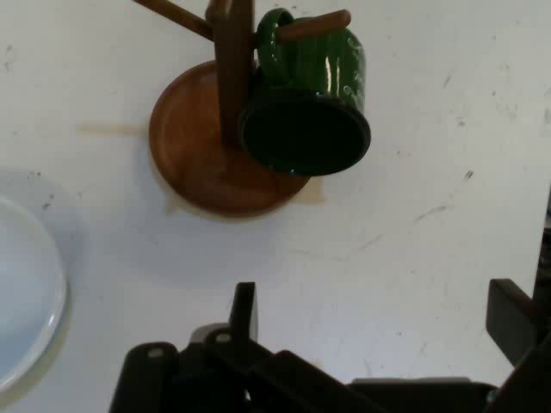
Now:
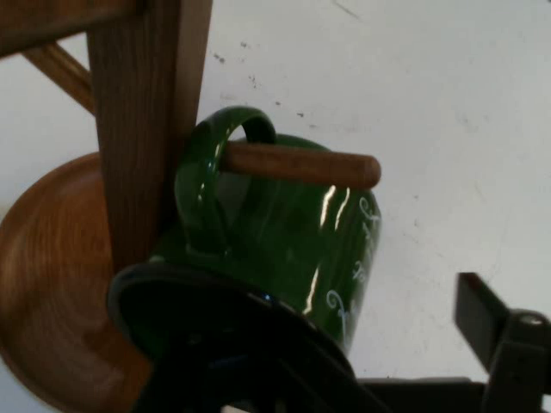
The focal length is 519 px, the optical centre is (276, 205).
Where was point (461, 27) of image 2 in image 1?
out of view
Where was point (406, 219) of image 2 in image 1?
[387, 54]
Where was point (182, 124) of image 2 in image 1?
[252, 27]
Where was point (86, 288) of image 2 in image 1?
[208, 153]
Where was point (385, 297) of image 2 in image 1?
[385, 107]
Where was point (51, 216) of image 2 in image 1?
[171, 120]
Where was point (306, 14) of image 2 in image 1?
out of view
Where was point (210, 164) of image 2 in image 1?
[272, 42]
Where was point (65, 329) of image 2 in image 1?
[207, 177]
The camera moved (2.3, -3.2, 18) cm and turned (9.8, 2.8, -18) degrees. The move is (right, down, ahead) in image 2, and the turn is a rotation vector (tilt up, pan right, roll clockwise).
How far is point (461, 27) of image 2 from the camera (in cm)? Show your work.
Match in image 1: out of view, so can't triangulate
Estimated depth ≈ 45.5 cm
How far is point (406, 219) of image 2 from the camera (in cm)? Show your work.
Match in image 1: (387, 54)
Lens distortion: small
Without the rotation = (387, 54) rotated by (-9.8, -2.8, 18) degrees = (384, 182)
Shift in y = 182 − 219 = -37 px
Pixels from centre = 182 − 205 = -23 px
Depth = (focal length × move down − pixels from centre × move ahead) / shift = (519 × (-3.2) − (-23) × 18) / (-37) = (-1660.8 − (-414)) / (-37) = -1246.8 / (-37) = 33.7 cm
